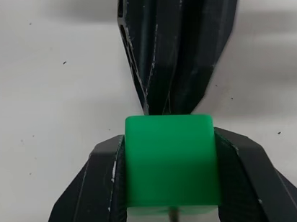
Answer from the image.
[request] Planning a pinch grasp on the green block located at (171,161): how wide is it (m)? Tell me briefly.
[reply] The real width of the green block located at (171,161) is roughly 0.026 meters.
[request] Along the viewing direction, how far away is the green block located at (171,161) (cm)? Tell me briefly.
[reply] Along the camera's viewing axis, the green block located at (171,161) is 8.2 centimeters out.
